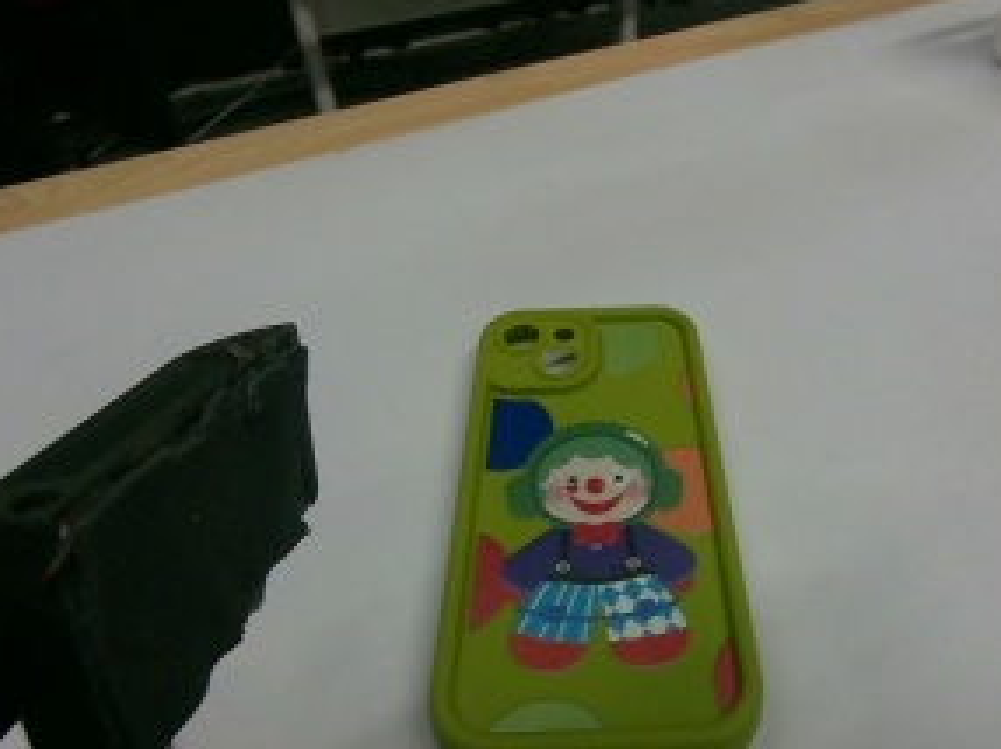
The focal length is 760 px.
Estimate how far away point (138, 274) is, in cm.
31.3
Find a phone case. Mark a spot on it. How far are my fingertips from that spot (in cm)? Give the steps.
Where the fingertips would meet: pixel (681, 380), depth ≈ 11.4 cm
Phone case: pixel (596, 638), depth ≈ 18.0 cm
Ahead = object depth - fingertip depth = 18.0 - 11.4 = 6.6 cm
Right of the fingertips ≈ -1.4 cm
Down from the fingertips ≈ 6.6 cm
Total distance = sqrt(ahead^2 + right^2 + down^2) = sqrt(6.6^2 + (-1.4)^2 + 6.6^2) = 9.4 cm
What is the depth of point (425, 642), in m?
0.191
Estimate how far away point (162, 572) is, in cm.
6.3
